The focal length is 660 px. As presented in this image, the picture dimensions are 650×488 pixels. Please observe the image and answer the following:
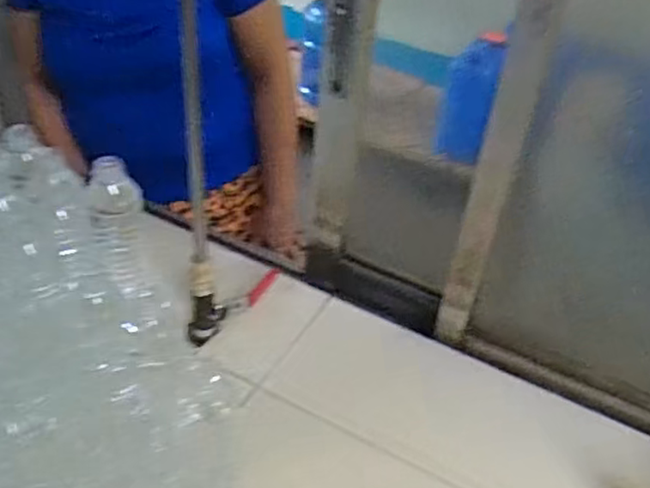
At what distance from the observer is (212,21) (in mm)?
990

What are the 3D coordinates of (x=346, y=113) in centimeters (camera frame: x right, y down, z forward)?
(2.4, -14.3, 72.6)

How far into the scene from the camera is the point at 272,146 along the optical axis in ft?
3.839

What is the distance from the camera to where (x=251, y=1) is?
1.022 metres

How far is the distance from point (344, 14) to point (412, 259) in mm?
301

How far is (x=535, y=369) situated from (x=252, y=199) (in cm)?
62.8

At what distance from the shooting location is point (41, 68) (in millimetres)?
1015

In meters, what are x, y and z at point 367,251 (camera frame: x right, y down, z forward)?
(0.053, 0.009, 0.828)

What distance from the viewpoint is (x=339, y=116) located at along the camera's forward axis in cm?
73.0

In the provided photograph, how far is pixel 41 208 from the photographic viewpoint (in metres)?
0.653

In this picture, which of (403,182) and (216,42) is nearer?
(403,182)

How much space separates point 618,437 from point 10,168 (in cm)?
69.4

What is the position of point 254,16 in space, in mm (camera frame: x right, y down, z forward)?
(-110, -357, 1045)

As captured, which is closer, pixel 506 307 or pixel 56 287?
pixel 56 287

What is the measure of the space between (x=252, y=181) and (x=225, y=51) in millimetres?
239

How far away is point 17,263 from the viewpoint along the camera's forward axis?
595mm

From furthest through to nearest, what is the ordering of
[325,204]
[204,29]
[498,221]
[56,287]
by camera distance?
[204,29], [325,204], [498,221], [56,287]

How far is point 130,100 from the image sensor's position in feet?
3.368

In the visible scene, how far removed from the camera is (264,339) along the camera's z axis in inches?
29.39

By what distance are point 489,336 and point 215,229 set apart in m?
0.587

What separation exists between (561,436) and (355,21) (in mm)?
480

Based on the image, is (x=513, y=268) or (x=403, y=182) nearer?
(x=513, y=268)

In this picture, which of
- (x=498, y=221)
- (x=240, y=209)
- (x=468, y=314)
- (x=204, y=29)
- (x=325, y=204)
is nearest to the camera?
(x=498, y=221)
